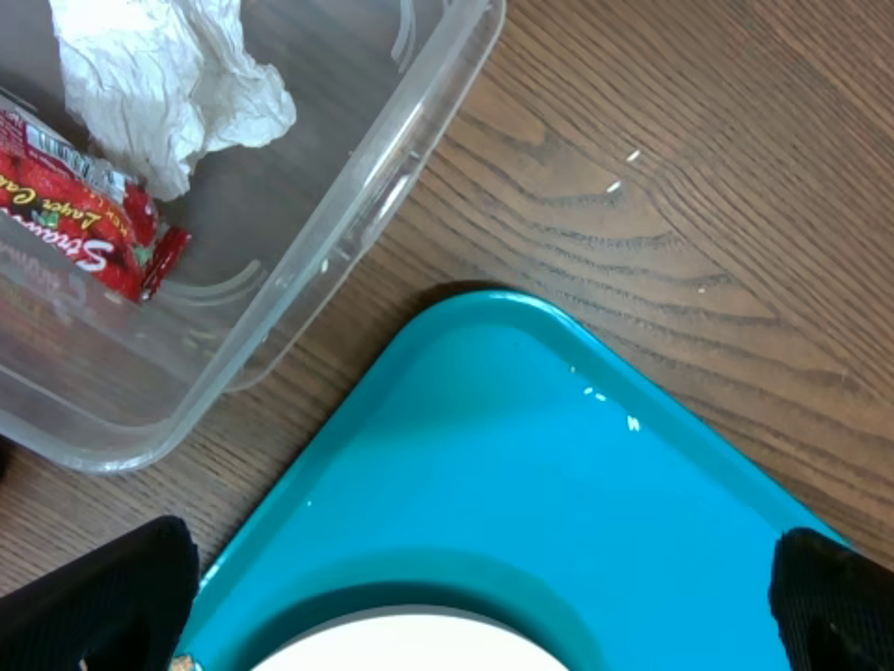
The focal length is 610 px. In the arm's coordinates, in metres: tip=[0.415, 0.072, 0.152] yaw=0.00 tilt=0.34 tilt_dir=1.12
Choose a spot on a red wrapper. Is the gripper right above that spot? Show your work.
Red wrapper: at (60, 189)
Where the gripper would land: (425, 365)
Offset right in the picture ≈ -0.117 m
Offset up in the picture ≈ 0.066 m
Picture right, in the arm's axes = (cos(yaw), sin(yaw)) = (cos(0.00), sin(0.00)) = (1.000, 0.000)
Picture up, in the arm's axes = (-sin(yaw), cos(yaw)) = (0.000, 1.000)
Move = offset right · picture right + offset up · picture up = -0.117 · (1.000, 0.000) + 0.066 · (0.000, 1.000) = (-0.117, 0.066) m
Target = tip + move = (0.415, 0.072) + (-0.117, 0.066) = (0.298, 0.138) m
Distance to move = √((-0.117)² + 0.066²) = 0.134 m
Lined up (within 0.02 m)? 0.134 ≥ 0.02, so no
